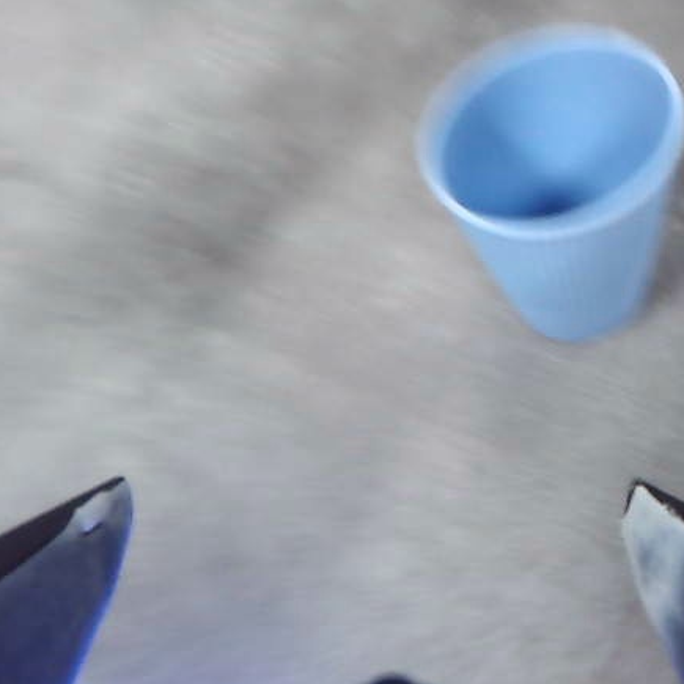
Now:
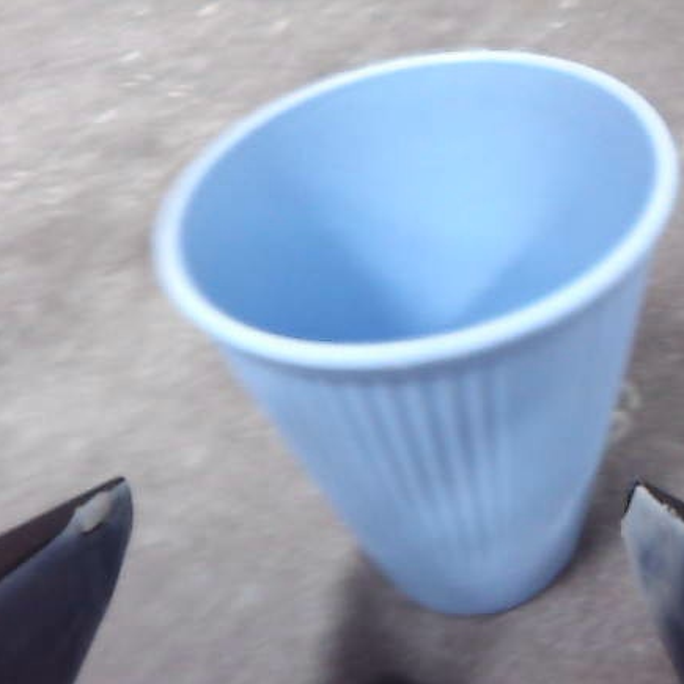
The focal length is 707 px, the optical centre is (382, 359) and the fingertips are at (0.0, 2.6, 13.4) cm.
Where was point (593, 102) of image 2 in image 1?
[637, 73]
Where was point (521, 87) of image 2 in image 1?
[599, 66]
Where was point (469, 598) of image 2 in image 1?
[569, 333]
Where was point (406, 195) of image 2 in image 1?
[539, 120]
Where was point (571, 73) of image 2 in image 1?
[626, 53]
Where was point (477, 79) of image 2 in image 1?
[578, 62]
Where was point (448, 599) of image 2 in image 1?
[559, 334]
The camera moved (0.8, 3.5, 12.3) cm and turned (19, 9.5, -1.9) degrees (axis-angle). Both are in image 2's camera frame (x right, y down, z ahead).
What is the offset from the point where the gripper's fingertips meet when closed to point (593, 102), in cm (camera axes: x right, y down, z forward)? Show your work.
Same point in image 1: (637, 73)
Lens distortion: small
With the camera's turn undone = (637, 73) rotated by (-19, -9.5, 1.9) degrees = (502, 334)
Disparity in y = 334 - 102 = 232 px
Pixels from centre = 334 - 359 = -25 px
Depth = (focal length * move down - pixels from centre * move ahead) / disparity = (707 * 3.5 - (-25) * 12.3) / 232 = (2474.5 - (-307.5)) / 232 = 2782 / 232 = 12.0 cm
Right of the camera = (x - centre x) * depth / focal length = (593 - 382) * 12.0 / 707 = 3.6 cm
Down from the camera = (y - centre y) * depth / focal length = (102 - 359) * 12.0 / 707 = -4.4 cm
Offset = (right, down, depth) - fingertips = (3.6, -4.4, 12.0) - (0.0, 2.6, 13.4) = (3.6, -7.0, -1.4) cm
Is that point where the fingertips would close? no
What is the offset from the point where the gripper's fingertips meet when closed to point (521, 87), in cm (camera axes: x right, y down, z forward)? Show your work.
Same point in image 1: (599, 66)
Lens distortion: small
With the camera's turn undone = (599, 66) rotated by (-19, -9.5, 1.9) degrees = (469, 326)
Disparity in y = 326 - 87 = 239 px
Pixels from centre = 326 - 359 = -33 px
Depth = (focal length * move down - pixels from centre * move ahead) / disparity = (707 * 3.5 - (-33) * 12.3) / 239 = (2474.5 - (-405.9)) / 239 = 2880.4 / 239 = 12.1 cm
Right of the camera = (x - centre x) * depth / focal length = (521 - 382) * 12.1 / 707 = 2.4 cm
Down from the camera = (y - centre y) * depth / focal length = (87 - 359) * 12.1 / 707 = -4.7 cm
Offset = (right, down, depth) - fingertips = (2.4, -4.7, 12.1) - (0.0, 2.6, 13.4) = (2.4, -7.3, -1.3) cm
Is that point where the fingertips would close? no
